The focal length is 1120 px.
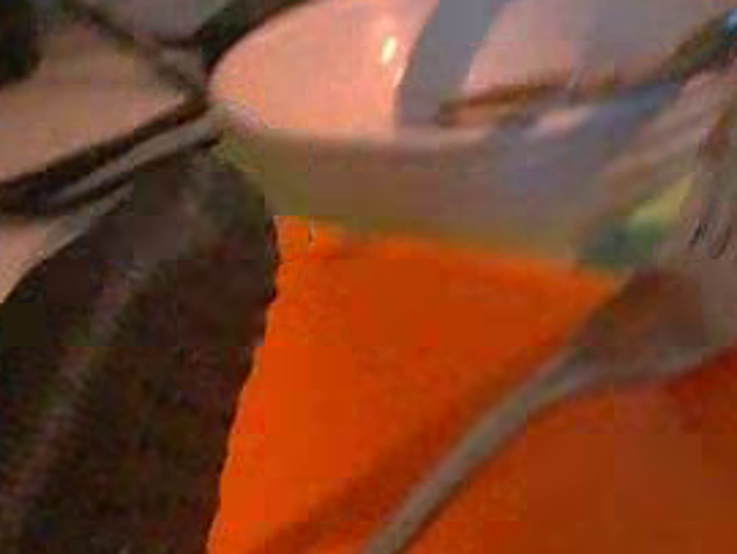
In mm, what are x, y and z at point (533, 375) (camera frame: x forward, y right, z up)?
(174, 25, -15)

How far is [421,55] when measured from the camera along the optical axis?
0.381 m

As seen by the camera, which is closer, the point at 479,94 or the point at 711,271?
the point at 711,271

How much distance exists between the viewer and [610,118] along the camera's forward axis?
263 mm

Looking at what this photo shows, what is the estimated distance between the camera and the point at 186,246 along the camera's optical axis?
8.7cm

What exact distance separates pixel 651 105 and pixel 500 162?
0.040m

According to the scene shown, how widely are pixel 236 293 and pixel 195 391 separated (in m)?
0.011

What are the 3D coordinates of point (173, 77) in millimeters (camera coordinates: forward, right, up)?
(558, -96, 98)

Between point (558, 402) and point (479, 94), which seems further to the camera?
point (479, 94)

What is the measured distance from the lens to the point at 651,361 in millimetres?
160

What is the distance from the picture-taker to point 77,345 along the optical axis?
0.075 meters

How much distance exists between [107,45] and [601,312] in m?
0.494

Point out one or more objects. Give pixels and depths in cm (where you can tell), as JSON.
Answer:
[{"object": "metal fork", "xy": [558, 377], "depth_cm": 16.8}, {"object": "white bowl", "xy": [446, 115]}]

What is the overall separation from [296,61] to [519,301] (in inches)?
7.89

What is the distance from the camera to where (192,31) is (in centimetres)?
58.2

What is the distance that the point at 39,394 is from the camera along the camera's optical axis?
2.82 inches

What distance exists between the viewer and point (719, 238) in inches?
6.63
